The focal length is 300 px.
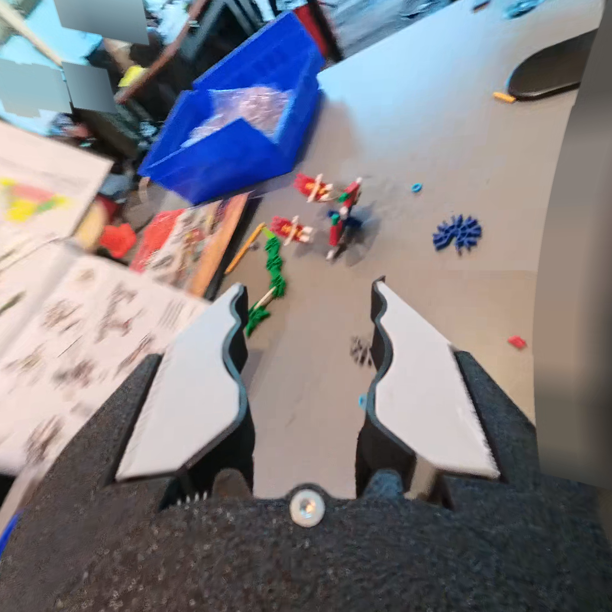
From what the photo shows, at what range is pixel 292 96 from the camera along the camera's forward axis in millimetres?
436

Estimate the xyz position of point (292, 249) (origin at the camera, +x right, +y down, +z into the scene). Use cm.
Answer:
(-1.7, -7.1, 38.1)

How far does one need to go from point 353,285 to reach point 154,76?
8.206ft

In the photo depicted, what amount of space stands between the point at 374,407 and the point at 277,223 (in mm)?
297

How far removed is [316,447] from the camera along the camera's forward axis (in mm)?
250

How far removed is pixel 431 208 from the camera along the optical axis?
0.287 metres

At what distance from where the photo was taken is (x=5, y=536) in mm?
284

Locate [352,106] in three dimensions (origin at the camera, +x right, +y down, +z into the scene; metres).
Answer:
(0.067, -0.287, 0.440)

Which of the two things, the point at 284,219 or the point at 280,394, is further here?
the point at 284,219

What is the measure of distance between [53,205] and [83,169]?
52mm

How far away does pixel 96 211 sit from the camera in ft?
1.116

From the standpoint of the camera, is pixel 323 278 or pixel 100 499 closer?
pixel 100 499

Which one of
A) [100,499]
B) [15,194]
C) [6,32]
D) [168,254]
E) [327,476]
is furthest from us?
[6,32]

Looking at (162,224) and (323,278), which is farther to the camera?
(162,224)

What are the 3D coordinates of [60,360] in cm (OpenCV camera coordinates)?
(-20.8, 4.7, 25.8)

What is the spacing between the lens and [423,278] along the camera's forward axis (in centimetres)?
26.1

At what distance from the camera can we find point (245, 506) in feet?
0.165

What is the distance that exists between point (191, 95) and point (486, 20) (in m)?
0.515

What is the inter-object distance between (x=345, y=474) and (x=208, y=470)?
0.641 ft

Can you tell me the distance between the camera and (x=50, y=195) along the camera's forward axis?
33.3cm

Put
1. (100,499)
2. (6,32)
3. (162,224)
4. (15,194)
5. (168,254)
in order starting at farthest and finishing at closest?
1. (6,32)
2. (162,224)
3. (168,254)
4. (15,194)
5. (100,499)

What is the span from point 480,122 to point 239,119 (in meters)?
0.274

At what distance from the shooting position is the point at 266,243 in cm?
40.7
